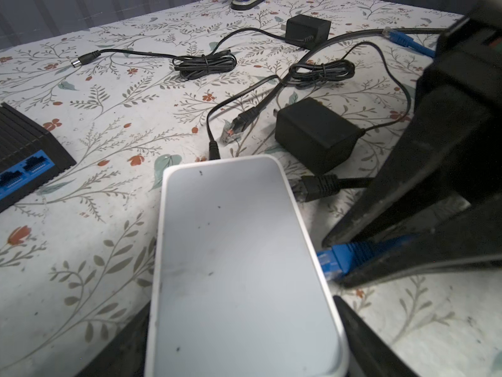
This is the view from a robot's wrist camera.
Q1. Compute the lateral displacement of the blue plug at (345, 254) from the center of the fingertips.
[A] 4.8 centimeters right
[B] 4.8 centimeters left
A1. A

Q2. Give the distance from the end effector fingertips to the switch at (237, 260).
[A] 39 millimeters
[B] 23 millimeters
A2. B

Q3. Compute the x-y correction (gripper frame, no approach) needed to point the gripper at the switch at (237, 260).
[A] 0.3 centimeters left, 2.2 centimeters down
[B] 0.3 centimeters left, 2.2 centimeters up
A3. B

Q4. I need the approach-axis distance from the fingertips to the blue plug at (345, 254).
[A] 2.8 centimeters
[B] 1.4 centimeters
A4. B

